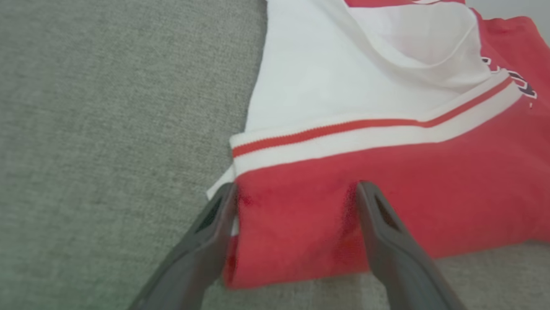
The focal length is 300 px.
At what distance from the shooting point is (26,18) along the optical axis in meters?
0.125

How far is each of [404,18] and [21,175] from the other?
0.634 ft

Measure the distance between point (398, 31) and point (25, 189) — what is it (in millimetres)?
187

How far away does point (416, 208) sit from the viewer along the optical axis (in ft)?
0.375

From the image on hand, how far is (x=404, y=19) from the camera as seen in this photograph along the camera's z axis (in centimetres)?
17.5

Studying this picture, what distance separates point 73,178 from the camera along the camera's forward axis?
96mm

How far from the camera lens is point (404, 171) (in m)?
0.118

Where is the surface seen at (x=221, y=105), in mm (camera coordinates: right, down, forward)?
(-21, -20, 126)

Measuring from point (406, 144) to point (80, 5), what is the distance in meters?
0.151

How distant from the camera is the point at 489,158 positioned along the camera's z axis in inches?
5.02

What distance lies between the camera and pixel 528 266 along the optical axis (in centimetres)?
12.8

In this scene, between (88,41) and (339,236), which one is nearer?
(339,236)

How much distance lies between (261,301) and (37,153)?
0.279 feet

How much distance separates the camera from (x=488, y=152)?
0.130 meters

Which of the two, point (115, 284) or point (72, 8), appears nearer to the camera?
point (115, 284)

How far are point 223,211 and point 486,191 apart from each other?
11.0cm

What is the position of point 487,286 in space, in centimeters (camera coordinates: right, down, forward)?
(9.2, 5.6, 11.7)

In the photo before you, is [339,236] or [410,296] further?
[339,236]

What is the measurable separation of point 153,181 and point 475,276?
135 millimetres

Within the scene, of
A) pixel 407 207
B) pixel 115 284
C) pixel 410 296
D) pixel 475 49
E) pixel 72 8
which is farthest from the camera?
pixel 475 49

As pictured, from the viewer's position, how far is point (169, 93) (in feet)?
0.401

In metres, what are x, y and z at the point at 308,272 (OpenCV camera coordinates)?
(0.012, 0.040, 0.099)

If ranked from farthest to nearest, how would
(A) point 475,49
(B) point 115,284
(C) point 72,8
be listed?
(A) point 475,49
(C) point 72,8
(B) point 115,284
